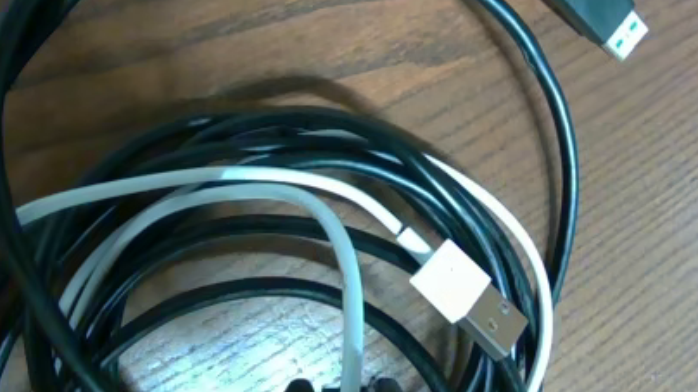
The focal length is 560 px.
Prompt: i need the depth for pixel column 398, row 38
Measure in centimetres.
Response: 15.1 centimetres

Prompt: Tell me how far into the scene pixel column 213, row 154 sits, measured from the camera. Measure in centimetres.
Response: 12.0 centimetres

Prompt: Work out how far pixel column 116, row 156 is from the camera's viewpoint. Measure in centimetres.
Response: 11.8 centimetres

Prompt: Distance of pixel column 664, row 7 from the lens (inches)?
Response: 7.2 inches

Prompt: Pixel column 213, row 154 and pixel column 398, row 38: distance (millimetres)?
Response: 61 millimetres

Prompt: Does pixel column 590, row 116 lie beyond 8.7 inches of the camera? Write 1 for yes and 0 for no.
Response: 0

